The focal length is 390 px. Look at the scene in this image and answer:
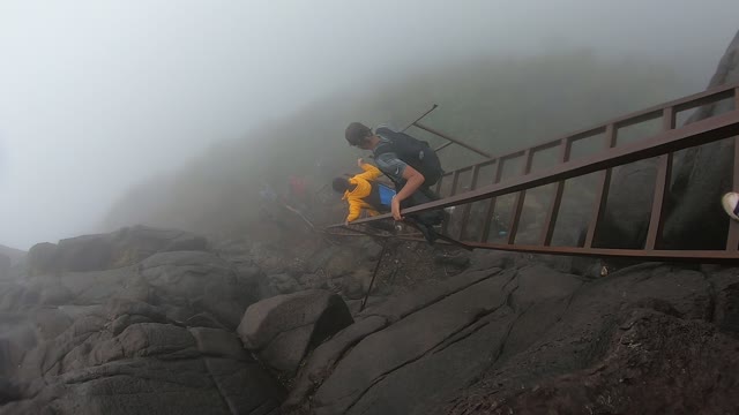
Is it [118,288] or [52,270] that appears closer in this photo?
[118,288]

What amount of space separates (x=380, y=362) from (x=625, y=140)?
65.6ft

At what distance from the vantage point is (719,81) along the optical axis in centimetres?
707

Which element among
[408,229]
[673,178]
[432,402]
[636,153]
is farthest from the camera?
[408,229]

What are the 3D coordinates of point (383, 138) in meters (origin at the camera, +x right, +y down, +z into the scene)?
(0.22, -1.06, 6.02)

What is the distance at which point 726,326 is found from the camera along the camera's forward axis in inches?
134

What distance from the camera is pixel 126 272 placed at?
11844 millimetres

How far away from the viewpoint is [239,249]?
1606 centimetres

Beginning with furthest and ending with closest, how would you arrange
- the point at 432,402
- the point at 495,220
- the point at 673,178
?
the point at 495,220 > the point at 673,178 > the point at 432,402

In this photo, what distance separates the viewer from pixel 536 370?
117 inches

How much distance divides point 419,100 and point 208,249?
18.5 meters

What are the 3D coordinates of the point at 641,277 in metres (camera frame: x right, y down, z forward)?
(3.19, 0.82, 4.60)

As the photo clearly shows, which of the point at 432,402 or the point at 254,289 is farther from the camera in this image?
the point at 254,289

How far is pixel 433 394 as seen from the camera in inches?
181

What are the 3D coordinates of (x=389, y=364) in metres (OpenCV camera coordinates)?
(0.27, 2.14, 5.32)

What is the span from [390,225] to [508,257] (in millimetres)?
2857

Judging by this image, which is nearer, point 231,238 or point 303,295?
point 303,295

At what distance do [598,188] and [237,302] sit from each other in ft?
25.5

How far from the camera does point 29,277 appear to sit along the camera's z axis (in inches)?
531

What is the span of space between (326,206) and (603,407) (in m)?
16.2

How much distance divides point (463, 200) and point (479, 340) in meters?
2.07

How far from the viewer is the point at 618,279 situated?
4781mm

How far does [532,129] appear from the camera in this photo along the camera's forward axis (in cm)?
2211
